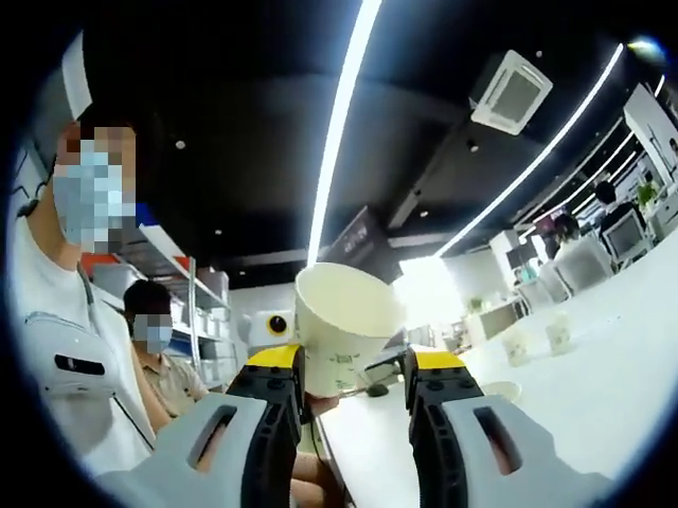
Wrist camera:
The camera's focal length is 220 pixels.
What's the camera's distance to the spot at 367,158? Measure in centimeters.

291

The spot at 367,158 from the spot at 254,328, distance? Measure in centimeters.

300

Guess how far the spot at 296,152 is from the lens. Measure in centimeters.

248

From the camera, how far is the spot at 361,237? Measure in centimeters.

112

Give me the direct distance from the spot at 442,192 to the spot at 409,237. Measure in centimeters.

163

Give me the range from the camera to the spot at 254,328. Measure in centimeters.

24

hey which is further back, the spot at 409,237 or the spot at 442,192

spot at 409,237

